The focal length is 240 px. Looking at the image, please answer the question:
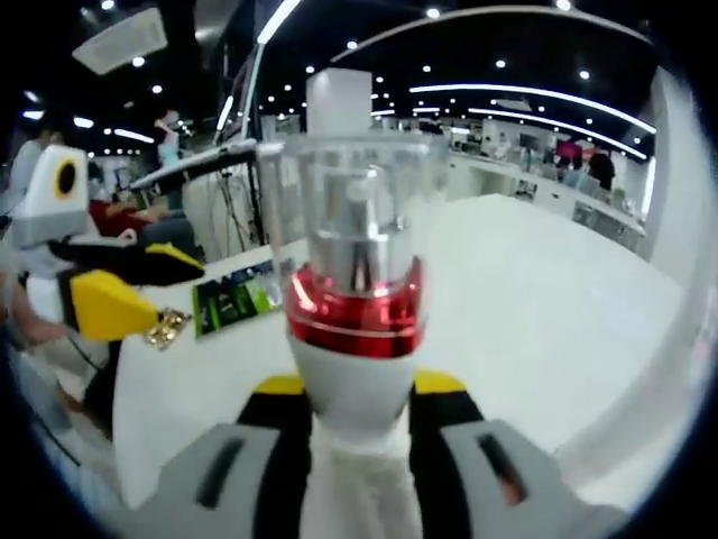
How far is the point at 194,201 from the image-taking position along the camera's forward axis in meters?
1.23

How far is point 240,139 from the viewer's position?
36.3 centimetres

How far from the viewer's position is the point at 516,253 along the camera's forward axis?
361 millimetres

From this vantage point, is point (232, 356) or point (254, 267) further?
point (254, 267)

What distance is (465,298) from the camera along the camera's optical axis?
0.26 m

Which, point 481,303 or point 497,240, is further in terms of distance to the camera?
point 497,240

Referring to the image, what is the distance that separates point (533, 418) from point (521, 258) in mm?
297

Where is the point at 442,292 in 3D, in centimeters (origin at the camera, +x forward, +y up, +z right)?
(27.2, -3.0, 10.0)

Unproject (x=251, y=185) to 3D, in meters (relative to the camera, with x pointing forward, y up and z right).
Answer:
(1.301, 0.515, -0.678)

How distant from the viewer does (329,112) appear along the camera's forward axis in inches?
134.46

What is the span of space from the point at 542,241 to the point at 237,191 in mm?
1687

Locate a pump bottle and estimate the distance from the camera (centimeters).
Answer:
[355, 326], 5.5 centimeters

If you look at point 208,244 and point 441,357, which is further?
point 208,244

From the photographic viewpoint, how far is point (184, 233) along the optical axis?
112.1cm

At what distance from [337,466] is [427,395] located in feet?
0.30

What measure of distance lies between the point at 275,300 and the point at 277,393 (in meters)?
0.19

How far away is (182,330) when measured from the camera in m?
0.21

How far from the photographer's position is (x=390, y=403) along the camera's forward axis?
0.07 meters
